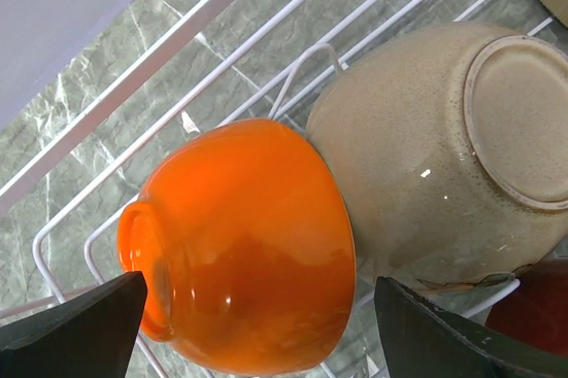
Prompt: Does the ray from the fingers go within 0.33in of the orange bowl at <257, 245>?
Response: no

